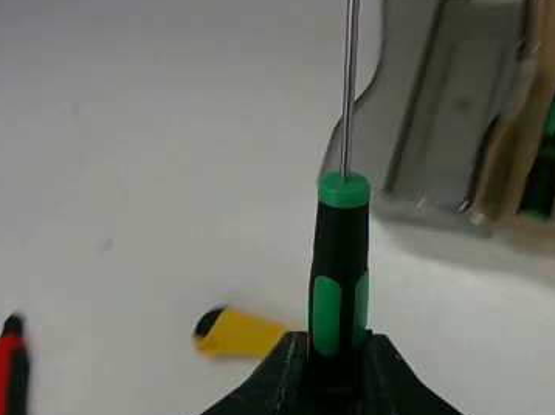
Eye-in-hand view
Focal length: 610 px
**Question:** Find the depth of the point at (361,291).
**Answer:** 128 mm

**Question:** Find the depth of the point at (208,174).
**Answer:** 434 mm

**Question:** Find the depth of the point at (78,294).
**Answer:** 464 mm

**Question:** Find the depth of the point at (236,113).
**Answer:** 437 mm

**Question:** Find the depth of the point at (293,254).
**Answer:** 379 mm

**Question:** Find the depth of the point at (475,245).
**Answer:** 323 mm

